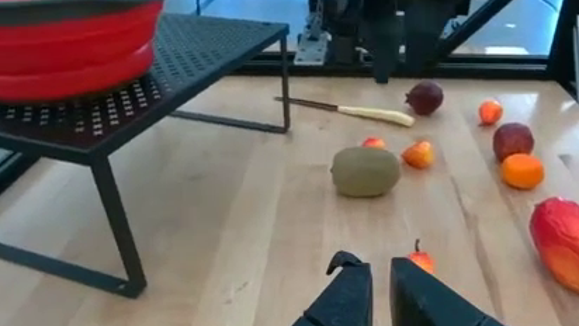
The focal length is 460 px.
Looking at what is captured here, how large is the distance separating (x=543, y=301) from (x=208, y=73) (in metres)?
0.335

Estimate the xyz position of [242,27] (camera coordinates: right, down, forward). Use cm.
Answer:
(-5.2, -15.3, 53.6)

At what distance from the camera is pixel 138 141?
59.7 cm

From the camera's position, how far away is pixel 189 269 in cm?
39.2

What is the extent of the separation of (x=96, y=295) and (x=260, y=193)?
0.183 meters

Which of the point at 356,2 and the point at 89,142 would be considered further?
the point at 356,2

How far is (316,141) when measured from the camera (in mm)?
577

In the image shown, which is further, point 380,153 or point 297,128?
point 297,128

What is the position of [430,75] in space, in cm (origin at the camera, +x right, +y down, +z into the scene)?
(23.5, -14.5, 74.5)

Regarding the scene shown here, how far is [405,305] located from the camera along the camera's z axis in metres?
0.085

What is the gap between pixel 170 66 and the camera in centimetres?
42.4

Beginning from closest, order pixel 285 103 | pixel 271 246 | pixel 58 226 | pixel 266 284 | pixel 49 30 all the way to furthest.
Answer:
1. pixel 49 30
2. pixel 266 284
3. pixel 271 246
4. pixel 58 226
5. pixel 285 103

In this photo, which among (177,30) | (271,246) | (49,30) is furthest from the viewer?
(177,30)

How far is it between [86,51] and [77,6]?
35mm

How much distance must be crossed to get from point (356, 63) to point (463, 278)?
480 millimetres

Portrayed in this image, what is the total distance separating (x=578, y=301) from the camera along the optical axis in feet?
1.080

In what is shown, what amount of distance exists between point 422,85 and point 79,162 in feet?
1.523

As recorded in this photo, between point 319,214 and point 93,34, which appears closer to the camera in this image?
point 93,34

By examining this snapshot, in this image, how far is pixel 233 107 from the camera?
2.216 ft

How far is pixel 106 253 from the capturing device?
41.6 centimetres

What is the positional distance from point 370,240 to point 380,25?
20.2cm

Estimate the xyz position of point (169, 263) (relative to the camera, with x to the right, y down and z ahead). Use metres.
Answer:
(-0.103, 0.087, 0.399)

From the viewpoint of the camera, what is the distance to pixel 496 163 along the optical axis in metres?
0.509
